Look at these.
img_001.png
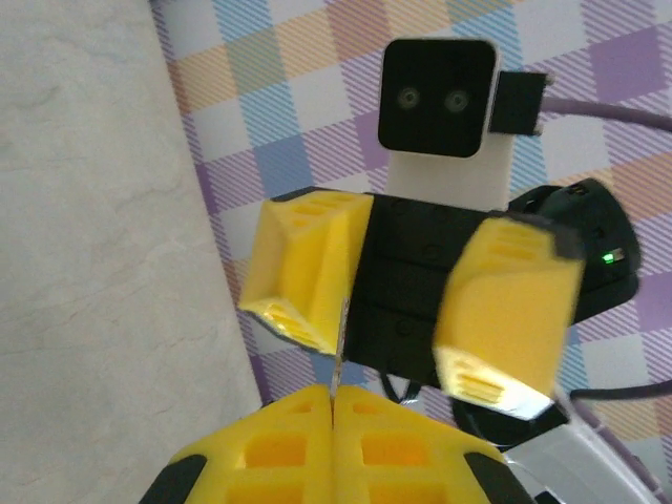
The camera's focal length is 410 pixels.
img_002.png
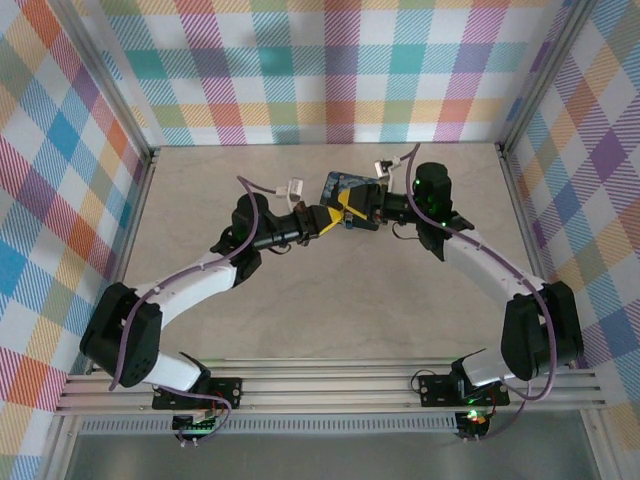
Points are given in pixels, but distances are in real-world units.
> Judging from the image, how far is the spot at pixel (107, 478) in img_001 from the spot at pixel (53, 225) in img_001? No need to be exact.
Roughly 22 cm.
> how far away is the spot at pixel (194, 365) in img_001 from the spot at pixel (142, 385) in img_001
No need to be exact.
Roughly 10 cm.
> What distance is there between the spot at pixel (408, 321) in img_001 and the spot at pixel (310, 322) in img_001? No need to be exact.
Roughly 6 cm.
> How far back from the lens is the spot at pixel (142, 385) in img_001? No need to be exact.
Roughly 41 cm.
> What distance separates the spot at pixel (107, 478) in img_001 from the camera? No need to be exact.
Roughly 34 cm.
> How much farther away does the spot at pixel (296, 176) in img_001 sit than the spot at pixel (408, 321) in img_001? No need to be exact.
Roughly 53 cm.
